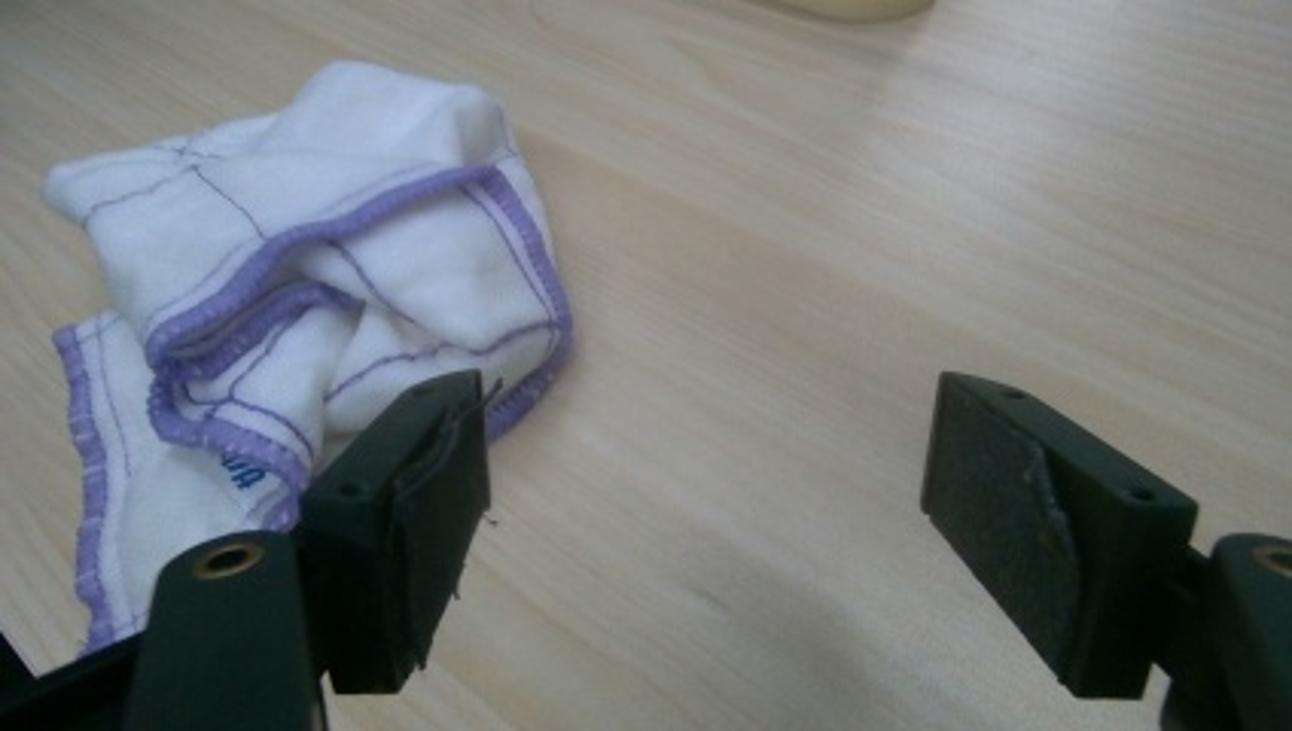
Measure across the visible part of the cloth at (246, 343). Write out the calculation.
True size ≈ 12.8 cm
Edges: (72, 409), (545, 231)
Size in pixels = sqrt((545 - 72)^2 + (409 - 231)^2) = 505 px
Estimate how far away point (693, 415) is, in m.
0.162
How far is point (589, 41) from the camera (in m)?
0.254
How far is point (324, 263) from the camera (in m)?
0.144
